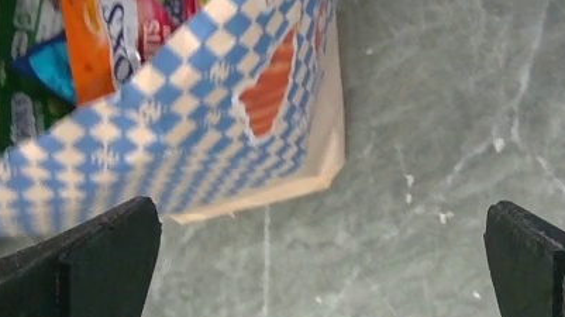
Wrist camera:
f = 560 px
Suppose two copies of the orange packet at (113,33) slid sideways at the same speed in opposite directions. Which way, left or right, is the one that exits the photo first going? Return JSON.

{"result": "left"}

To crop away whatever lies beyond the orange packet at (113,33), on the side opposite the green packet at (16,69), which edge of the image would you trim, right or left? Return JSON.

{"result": "right"}

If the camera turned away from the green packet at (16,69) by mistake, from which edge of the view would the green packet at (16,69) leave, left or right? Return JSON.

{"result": "left"}

